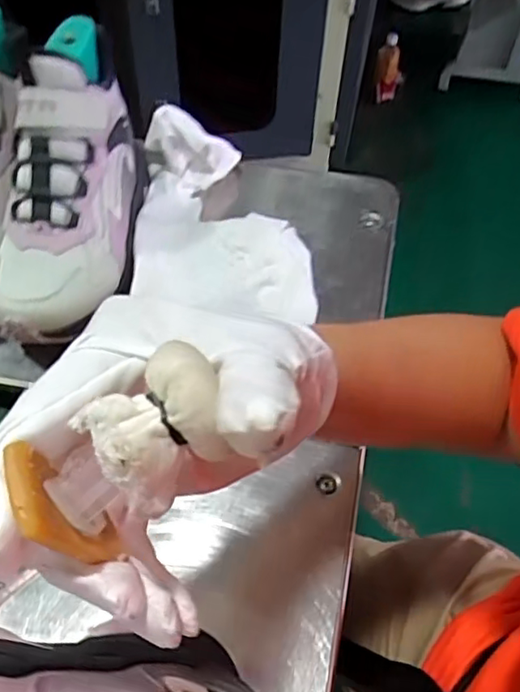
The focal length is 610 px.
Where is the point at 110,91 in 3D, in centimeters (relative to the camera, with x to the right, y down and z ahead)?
(-11.7, -18.5, 50.1)

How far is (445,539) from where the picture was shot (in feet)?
1.937

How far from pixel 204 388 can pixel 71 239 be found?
1.130 feet

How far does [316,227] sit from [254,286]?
0.376ft

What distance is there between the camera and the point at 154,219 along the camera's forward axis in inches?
21.07

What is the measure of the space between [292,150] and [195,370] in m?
1.662

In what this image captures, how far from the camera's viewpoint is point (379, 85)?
226.3 centimetres

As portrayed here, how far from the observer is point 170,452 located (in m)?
0.154

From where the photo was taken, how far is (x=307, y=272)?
502mm

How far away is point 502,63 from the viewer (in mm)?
2309

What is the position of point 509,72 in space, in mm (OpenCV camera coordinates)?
(768, -825, 2253)

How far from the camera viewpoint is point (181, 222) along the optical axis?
542mm

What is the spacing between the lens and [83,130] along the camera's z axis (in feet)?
1.509

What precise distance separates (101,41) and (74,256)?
0.161 meters

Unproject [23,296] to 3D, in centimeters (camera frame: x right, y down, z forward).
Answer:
(-16.8, -3.2, 43.1)

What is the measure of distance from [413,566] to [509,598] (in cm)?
10.2

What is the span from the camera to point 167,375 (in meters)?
0.153

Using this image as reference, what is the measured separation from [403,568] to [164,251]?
36.3cm
